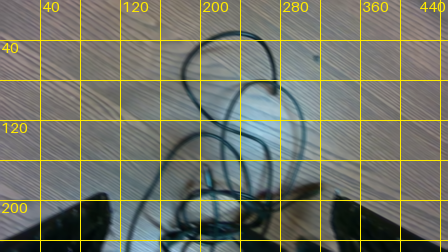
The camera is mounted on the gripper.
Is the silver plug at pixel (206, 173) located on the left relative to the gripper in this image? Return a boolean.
true
